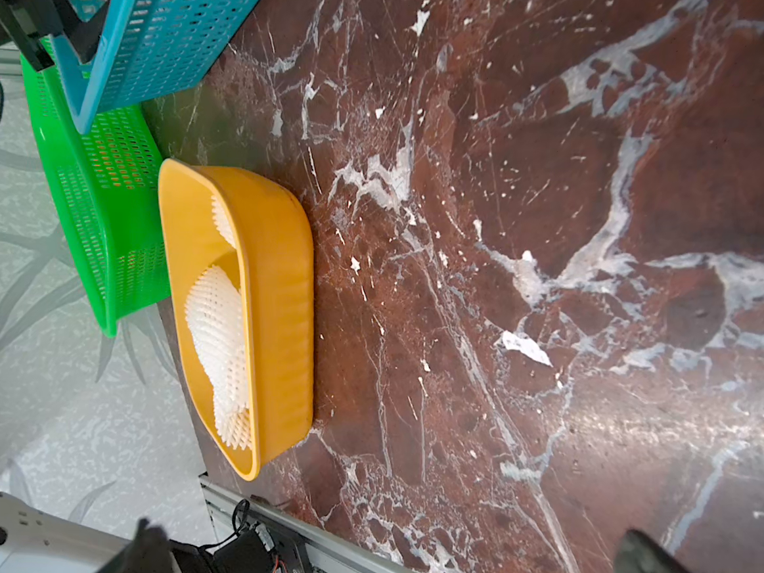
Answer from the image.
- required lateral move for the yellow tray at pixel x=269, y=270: Left
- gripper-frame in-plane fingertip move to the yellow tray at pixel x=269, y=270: Left: 8.4 cm, then down: 3.5 cm
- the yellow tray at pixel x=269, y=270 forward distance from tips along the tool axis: 21.5 cm
